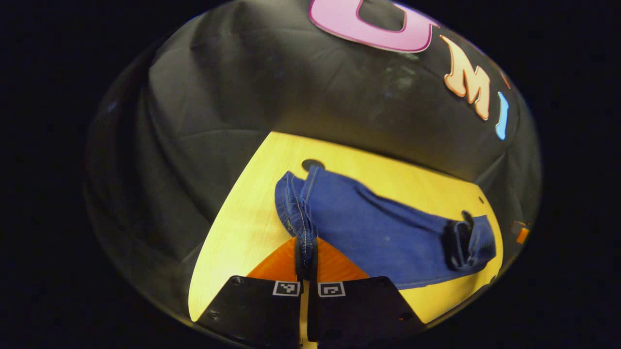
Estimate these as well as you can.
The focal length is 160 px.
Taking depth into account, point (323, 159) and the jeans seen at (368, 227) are 21 cm apart.
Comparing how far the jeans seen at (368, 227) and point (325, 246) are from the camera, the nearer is point (325, 246).
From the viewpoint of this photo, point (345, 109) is 34 cm away.
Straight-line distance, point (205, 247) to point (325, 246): 17 cm.
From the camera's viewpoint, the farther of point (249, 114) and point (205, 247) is point (249, 114).
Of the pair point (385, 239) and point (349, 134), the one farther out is point (349, 134).
